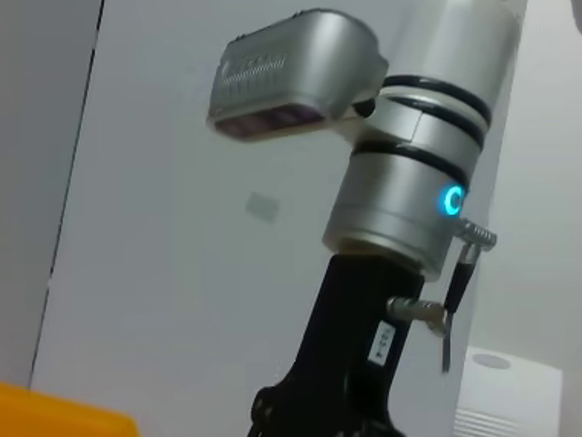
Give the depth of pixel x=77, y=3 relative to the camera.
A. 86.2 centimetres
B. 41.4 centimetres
A
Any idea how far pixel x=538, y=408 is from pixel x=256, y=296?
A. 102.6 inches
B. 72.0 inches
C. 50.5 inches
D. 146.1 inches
B
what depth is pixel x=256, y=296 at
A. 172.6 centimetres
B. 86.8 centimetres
B
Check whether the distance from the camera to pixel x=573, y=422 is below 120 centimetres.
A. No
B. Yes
A
